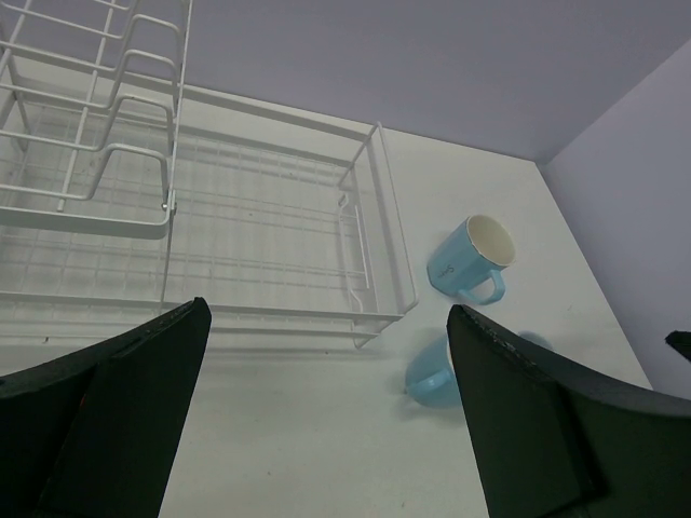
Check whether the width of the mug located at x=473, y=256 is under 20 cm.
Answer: Yes
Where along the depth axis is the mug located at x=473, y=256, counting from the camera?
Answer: Approximately 53.8 cm
